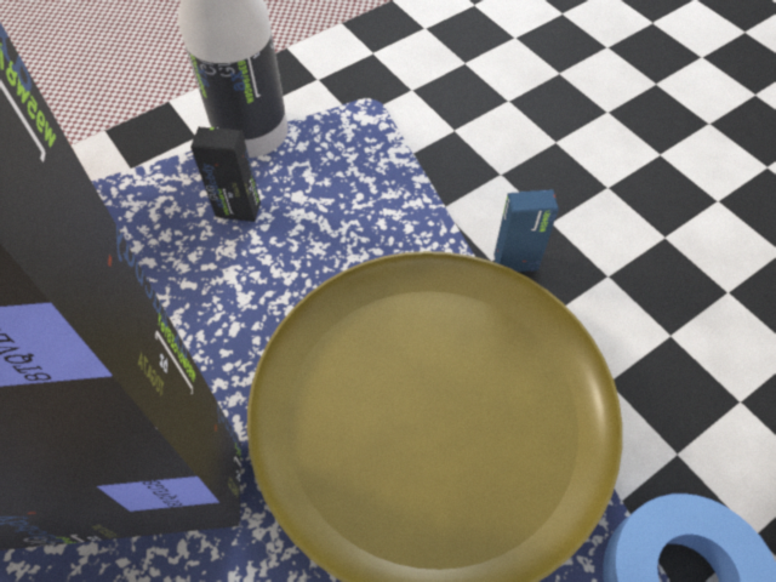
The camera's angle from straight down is 31°.
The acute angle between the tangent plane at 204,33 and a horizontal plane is 67°.
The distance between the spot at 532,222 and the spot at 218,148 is 15.8 cm.
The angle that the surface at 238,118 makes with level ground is 90°.
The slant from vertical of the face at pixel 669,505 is 90°.
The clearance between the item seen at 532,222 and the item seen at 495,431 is 0.8 cm.
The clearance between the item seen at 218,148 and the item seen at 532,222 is 13.5 cm.
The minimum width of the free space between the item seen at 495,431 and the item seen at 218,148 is 6.7 cm.
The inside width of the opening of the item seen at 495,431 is 16.5 cm.
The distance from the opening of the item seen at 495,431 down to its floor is 1.4 cm.
